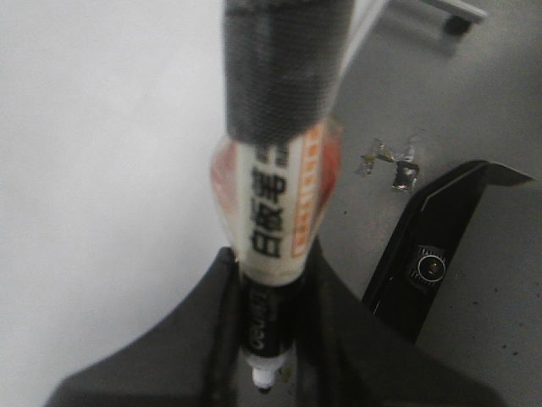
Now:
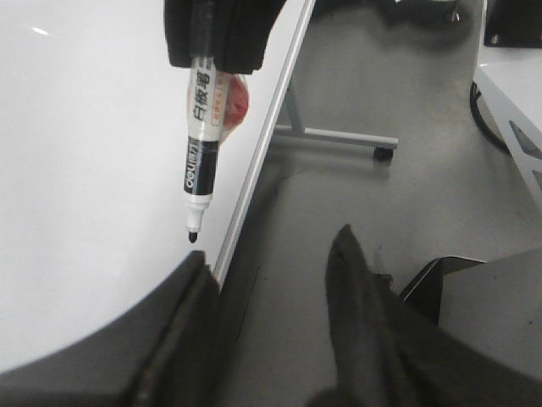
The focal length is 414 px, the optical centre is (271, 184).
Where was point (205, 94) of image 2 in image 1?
moved
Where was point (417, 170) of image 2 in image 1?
[489, 54]
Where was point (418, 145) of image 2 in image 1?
[501, 24]
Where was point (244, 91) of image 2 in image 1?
moved
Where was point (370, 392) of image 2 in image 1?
on the gripper
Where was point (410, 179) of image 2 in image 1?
[476, 64]
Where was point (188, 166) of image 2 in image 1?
moved
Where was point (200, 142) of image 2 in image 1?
moved
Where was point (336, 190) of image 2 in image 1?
[387, 56]
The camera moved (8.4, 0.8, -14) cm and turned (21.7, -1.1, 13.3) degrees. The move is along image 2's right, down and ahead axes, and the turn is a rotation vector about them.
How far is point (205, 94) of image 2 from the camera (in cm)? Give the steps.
Same point in image 1: it moved, so can't triangulate
Estimated depth ≈ 17.3 cm
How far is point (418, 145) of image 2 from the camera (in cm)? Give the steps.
Same point in image 1: (501, 24)
Lens distortion: small
Without the rotation = (501, 24) rotated by (-21.7, 1.1, -13.3) degrees = (468, 141)
Shift in x = 468 - 418 = 50 px
Pixels from centre = 468 - 271 = 197 px
Depth = (focal length * move right - pixels from centre * move ahead) / shift = (414 * 8.4 - 197 * (-14)) / 50 = (3477.6 - (-2758)) / 50 = 6235.6 / 50 = 124.7 cm
